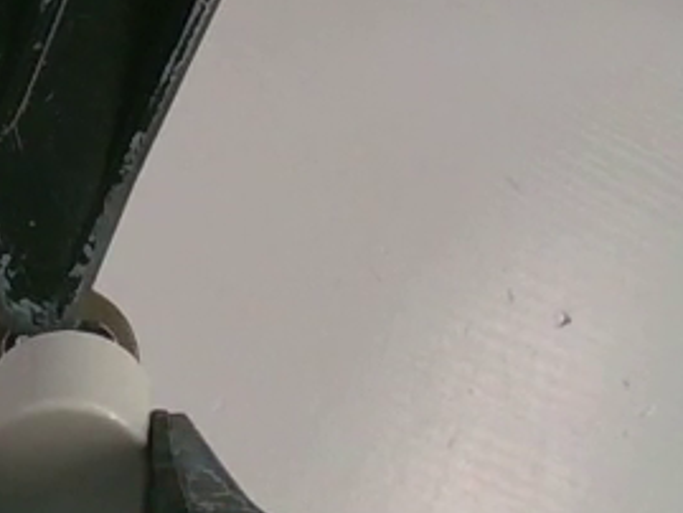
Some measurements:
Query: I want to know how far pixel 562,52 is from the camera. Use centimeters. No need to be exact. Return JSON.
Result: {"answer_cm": 40}
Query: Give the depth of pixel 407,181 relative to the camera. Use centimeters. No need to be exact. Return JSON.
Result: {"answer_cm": 36}
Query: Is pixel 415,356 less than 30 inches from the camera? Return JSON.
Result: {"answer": true}
